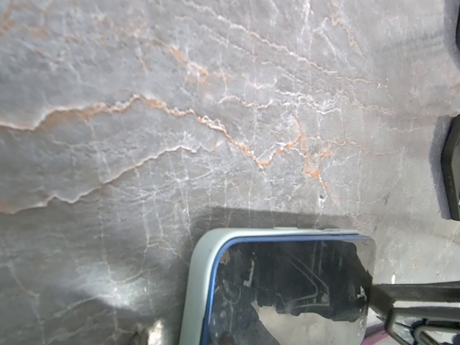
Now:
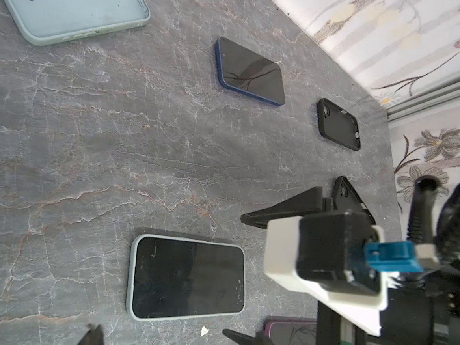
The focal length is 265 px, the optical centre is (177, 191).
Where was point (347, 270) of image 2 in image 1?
moved
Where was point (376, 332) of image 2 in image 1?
moved
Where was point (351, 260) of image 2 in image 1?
moved
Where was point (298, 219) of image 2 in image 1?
moved
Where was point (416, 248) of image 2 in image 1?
moved
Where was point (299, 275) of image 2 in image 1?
moved
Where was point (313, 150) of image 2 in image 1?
[444, 67]
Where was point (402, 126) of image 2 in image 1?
out of view
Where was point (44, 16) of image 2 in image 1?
out of view
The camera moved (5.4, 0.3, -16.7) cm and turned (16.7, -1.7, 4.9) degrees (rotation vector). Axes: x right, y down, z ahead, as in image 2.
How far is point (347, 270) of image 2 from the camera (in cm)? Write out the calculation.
Match in image 1: it moved, so can't triangulate
Depth by eye ~ 11.4 cm
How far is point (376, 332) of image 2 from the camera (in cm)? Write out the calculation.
Match in image 1: it moved, so can't triangulate
Depth by eye ~ 16.1 cm
